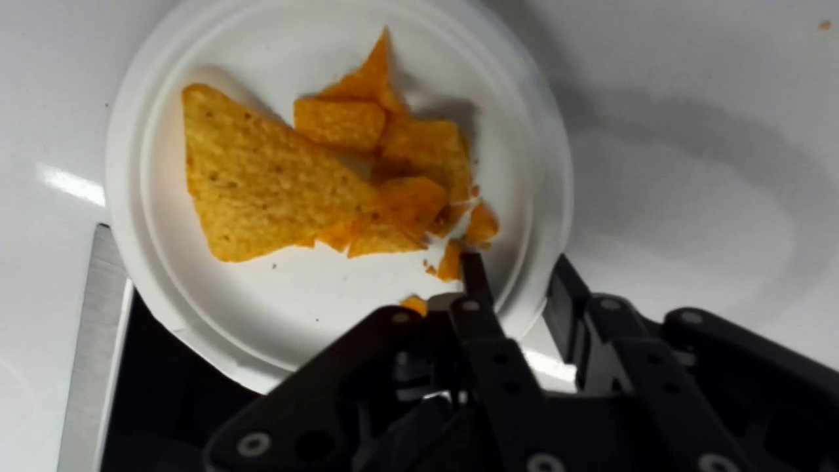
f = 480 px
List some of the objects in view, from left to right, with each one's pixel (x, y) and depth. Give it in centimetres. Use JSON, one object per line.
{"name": "orange tortilla chip", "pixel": [257, 187], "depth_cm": 16.5}
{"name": "orange tortilla chip", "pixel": [359, 126], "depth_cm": 15.6}
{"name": "orange tortilla chip", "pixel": [371, 81], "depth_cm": 15.3}
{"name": "orange tortilla chip", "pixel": [376, 234], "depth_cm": 16.9}
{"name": "orange tortilla chip", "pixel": [414, 203], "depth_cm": 16.3}
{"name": "orange tortilla chip", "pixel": [415, 303], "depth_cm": 17.8}
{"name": "orange tortilla chip", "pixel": [436, 151], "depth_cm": 15.7}
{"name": "orange tortilla chip", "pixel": [449, 216], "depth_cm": 16.7}
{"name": "orange tortilla chip", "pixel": [483, 226], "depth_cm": 16.6}

